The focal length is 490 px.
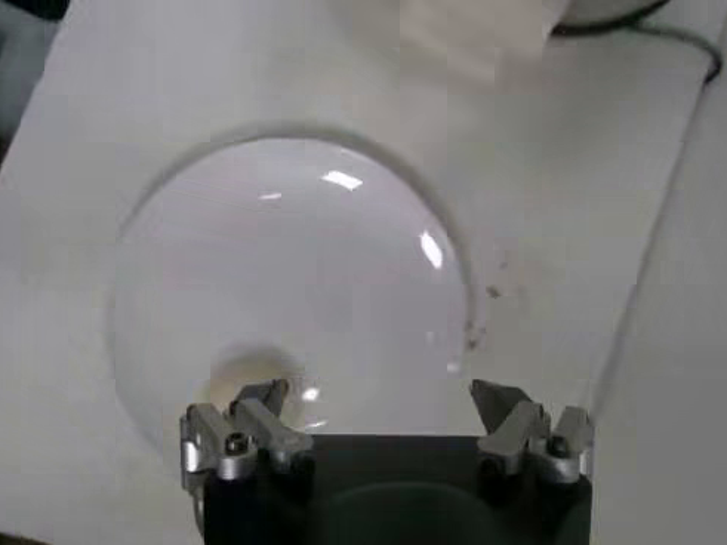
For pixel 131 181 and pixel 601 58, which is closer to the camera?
pixel 131 181

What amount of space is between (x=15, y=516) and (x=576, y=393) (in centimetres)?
52.8

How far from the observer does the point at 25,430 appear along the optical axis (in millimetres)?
398

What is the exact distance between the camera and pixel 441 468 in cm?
15.0

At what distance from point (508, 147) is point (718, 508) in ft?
1.519

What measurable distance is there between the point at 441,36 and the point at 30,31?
86.7 centimetres

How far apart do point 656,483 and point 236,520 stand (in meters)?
0.547

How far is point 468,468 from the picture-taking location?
0.150m

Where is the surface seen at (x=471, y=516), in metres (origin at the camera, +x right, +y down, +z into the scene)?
(0.029, 0.065, 0.130)

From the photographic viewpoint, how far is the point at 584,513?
0.455 ft

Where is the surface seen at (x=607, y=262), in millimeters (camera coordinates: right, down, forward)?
(253, -10, 504)

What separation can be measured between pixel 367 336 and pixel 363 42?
0.895 feet

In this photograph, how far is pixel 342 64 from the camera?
1.459 ft

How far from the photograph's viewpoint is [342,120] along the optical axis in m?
0.446

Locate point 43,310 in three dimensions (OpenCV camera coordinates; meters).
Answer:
(-0.267, 0.032, 0.399)

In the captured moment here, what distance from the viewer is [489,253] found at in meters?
0.478

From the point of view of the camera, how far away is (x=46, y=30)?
0.846 metres

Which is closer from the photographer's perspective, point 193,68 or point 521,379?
point 193,68

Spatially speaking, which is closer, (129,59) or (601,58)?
(129,59)

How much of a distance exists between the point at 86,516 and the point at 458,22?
48.6 centimetres

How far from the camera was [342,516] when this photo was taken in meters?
0.129
